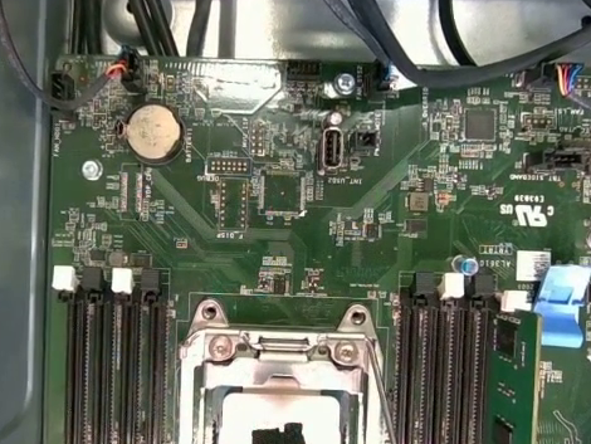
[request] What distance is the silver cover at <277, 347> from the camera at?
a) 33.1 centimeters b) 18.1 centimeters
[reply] b
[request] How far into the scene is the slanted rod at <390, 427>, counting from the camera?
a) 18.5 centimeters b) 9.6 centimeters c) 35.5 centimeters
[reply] a
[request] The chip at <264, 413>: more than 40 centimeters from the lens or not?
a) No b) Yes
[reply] a
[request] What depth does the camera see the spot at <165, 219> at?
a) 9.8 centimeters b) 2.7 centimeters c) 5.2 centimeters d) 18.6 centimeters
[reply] d
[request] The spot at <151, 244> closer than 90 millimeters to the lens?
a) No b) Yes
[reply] a
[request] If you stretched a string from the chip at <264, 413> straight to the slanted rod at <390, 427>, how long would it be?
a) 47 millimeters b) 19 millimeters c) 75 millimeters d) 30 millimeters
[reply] a
